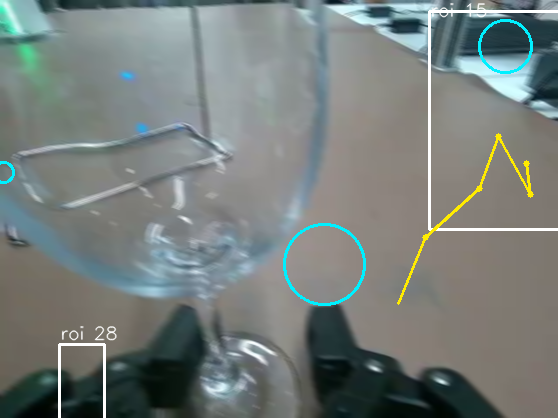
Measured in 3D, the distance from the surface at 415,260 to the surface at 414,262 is 0.2 centimetres.
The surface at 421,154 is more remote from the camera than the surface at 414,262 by 12.8 centimetres.
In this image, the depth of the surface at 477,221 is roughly 27.4 centimetres.
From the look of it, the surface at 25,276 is 23.0 centimetres from the camera.
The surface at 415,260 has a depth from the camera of 24.0 centimetres.
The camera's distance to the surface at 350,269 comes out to 23.5 centimetres.
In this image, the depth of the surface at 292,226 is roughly 26.1 centimetres.
